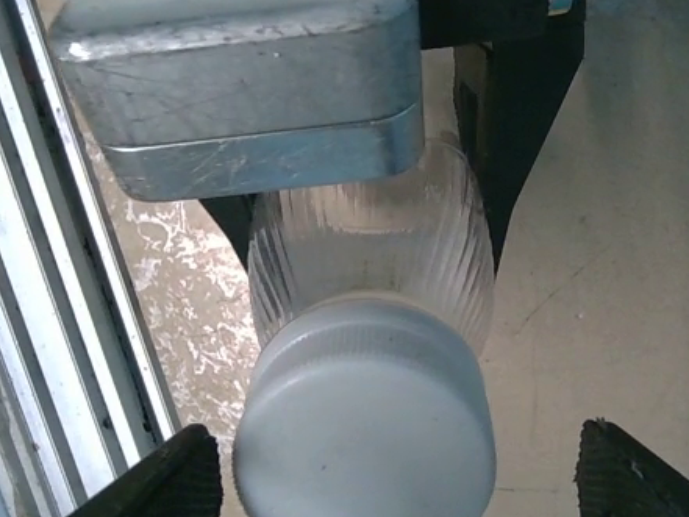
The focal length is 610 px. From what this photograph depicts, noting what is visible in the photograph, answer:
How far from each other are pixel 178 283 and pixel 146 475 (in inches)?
9.66

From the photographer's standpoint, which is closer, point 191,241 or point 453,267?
point 453,267

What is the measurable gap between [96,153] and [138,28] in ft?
0.88

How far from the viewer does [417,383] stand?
0.09 m

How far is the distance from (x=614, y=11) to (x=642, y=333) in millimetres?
143

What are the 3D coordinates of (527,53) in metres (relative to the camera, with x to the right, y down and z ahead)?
(0.038, -0.043, 0.124)

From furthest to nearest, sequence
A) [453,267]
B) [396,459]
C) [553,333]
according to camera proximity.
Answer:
[553,333]
[453,267]
[396,459]

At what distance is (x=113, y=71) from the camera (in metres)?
0.07

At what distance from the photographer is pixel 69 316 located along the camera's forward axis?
0.33m

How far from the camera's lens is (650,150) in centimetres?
25.7

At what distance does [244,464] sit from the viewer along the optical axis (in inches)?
3.58

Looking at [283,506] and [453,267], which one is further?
[453,267]

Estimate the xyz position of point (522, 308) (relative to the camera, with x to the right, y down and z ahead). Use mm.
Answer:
(83, 23, 280)

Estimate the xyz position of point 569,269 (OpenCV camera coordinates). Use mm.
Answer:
(103, 5, 272)

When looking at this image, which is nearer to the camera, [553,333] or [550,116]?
[550,116]

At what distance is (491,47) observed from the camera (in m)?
0.12

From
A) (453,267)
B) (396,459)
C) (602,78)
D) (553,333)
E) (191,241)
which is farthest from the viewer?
(191,241)

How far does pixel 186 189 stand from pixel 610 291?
0.24 metres

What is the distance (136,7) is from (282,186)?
26mm

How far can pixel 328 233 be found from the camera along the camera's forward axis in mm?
122

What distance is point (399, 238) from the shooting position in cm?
11.8

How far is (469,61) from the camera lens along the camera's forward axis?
143mm

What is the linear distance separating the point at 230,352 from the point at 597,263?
18.3 cm
